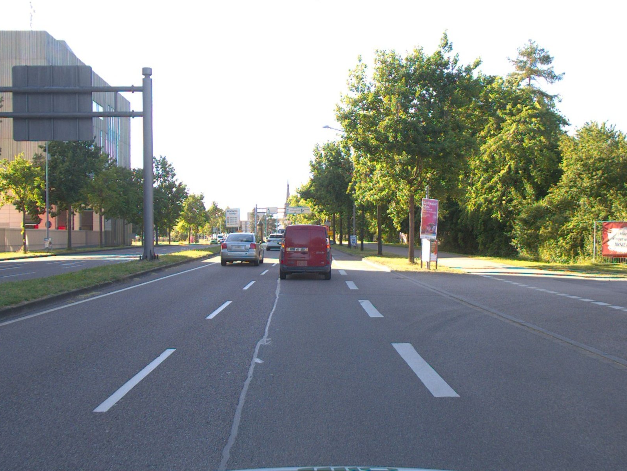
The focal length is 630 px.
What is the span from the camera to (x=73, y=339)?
9.15 meters

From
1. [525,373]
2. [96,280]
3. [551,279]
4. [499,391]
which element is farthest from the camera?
[551,279]

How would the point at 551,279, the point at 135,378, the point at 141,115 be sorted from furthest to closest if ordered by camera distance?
the point at 141,115 → the point at 551,279 → the point at 135,378

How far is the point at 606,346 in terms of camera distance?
8.95 metres

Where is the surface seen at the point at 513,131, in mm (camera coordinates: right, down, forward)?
(12765, -6303, 40271)

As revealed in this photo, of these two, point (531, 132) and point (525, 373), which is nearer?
point (525, 373)

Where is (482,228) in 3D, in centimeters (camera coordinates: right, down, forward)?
(1116, -47, 4165)

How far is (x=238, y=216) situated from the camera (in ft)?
237

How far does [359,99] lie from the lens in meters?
28.4

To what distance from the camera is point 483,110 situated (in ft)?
150

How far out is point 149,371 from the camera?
7.03 meters

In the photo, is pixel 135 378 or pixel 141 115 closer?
pixel 135 378

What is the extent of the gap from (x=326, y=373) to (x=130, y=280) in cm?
1302

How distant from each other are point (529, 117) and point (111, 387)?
133 feet

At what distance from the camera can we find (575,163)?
32.8 m

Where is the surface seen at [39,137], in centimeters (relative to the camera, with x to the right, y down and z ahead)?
(-1149, -391, 2651)

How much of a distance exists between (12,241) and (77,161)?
39.6 ft

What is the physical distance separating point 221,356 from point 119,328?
2966mm

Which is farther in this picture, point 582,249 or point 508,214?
point 508,214

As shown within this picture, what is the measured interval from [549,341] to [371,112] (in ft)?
70.0

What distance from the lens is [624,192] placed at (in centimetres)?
3119

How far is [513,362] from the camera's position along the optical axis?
25.4ft

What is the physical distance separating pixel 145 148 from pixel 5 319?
16.3 metres
